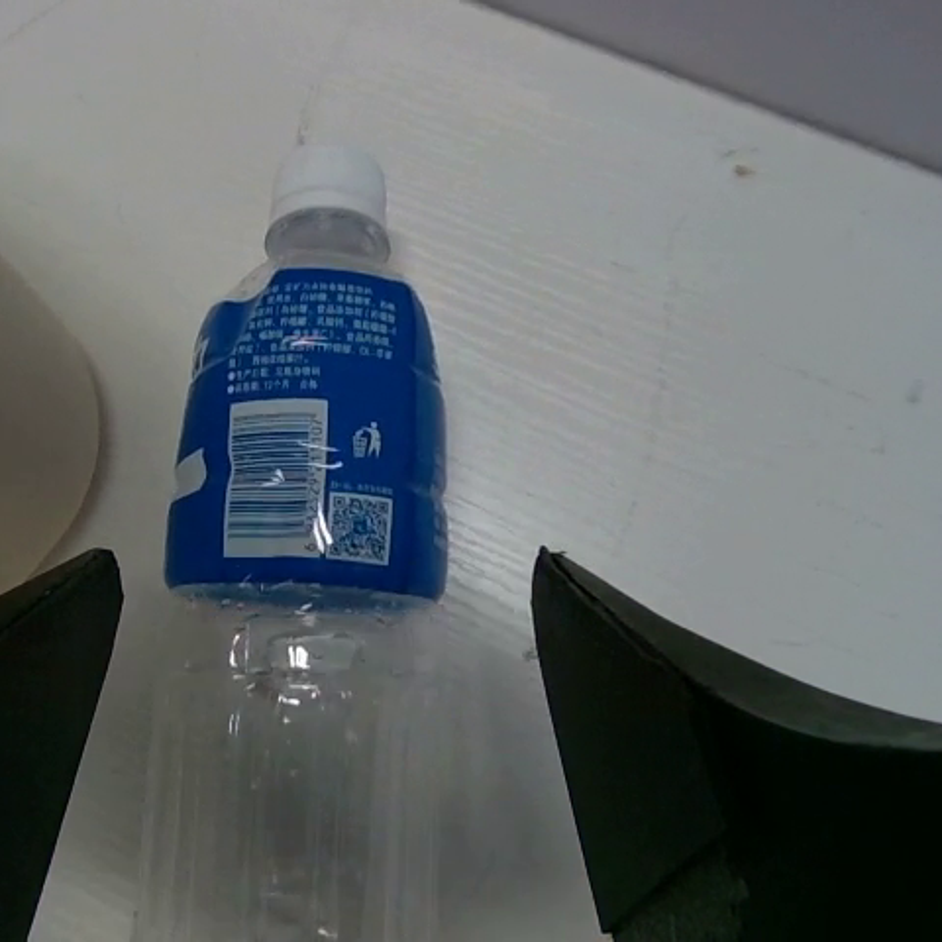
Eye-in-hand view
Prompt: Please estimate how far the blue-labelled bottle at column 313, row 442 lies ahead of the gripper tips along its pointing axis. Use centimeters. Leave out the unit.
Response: 2.4

